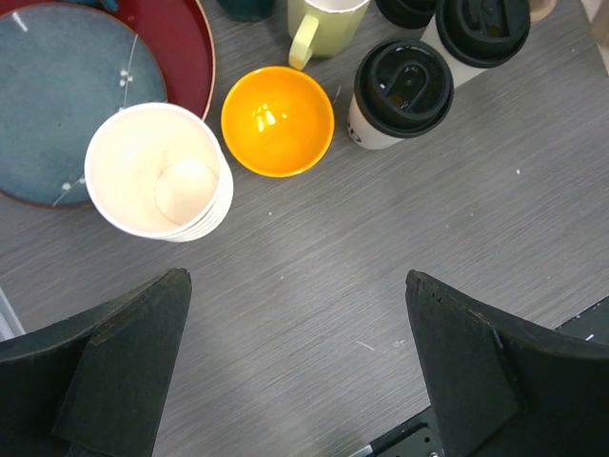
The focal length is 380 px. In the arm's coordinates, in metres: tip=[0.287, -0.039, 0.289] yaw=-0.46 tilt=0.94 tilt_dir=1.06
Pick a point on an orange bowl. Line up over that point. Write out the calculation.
Orange bowl: at (278, 114)
Where the gripper would land: (283, 262)
Gap right in the picture ≈ -0.006 m
Gap up in the picture ≈ 0.159 m
Picture right, in the arm's axes = (cos(yaw), sin(yaw)) = (cos(-0.46), sin(-0.46)) = (0.896, -0.444)
Picture up, in the arm's axes = (-sin(yaw), cos(yaw)) = (0.444, 0.896)
Move = gap right * picture right + gap up * picture up = -0.006 * (0.896, -0.444) + 0.159 * (0.444, 0.896) = (0.065, 0.145) m
New position = tip + move = (0.287, -0.039) + (0.065, 0.145) = (0.352, 0.106) m
Length of the move = sqrt(0.065^2 + 0.145^2) = 0.159 m
Lined up before the move (within 0.02 m)? 0.159 >= 0.02, so no
